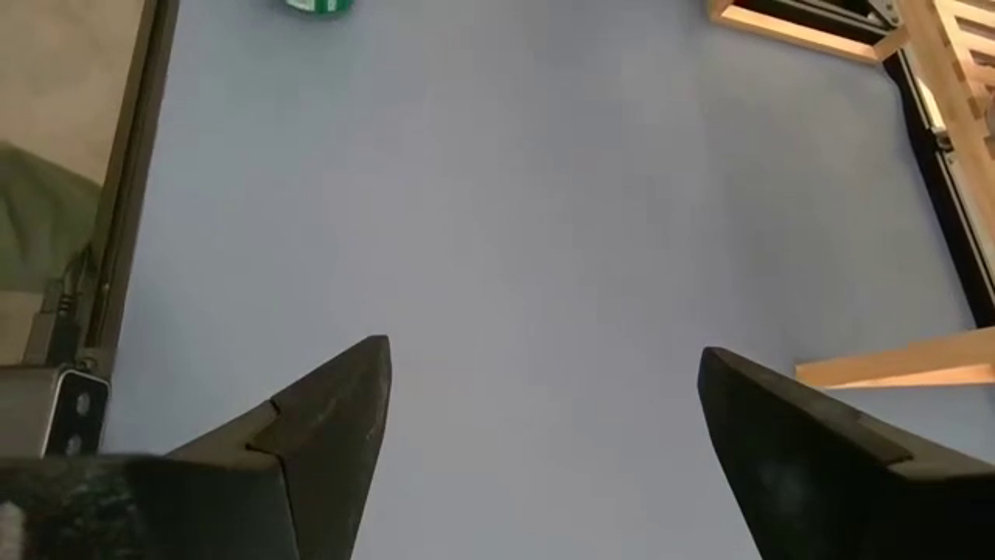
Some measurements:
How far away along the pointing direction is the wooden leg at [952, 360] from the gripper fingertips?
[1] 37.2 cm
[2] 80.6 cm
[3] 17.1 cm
3
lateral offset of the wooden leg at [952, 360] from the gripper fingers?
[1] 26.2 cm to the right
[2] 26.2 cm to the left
1
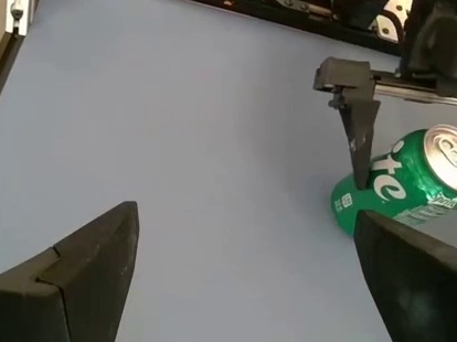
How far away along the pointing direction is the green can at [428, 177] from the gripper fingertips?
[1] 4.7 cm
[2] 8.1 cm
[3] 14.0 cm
3
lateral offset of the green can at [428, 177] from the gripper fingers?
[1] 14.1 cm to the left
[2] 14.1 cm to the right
2
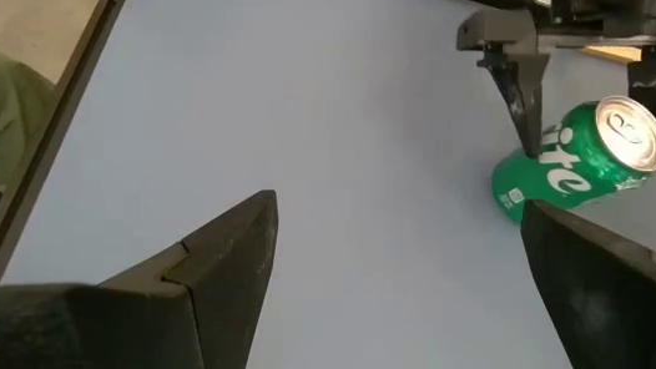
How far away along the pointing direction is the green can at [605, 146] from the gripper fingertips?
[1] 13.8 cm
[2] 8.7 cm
1
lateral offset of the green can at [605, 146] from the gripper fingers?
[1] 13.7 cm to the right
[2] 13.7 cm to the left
1
